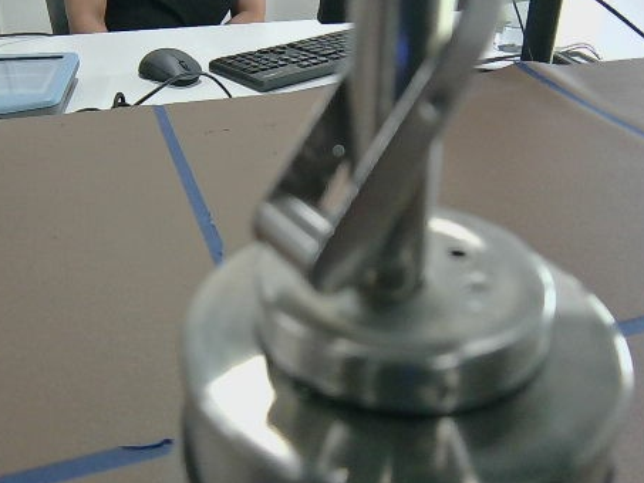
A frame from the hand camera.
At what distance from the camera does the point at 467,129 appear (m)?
About 0.582 m.
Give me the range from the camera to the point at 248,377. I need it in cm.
I'd say 16.2 cm.
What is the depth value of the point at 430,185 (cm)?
I'd say 15.3 cm.
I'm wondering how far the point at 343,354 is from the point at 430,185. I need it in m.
It comes to 0.044 m.
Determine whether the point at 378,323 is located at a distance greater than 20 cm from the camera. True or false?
false
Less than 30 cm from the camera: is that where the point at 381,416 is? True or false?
true
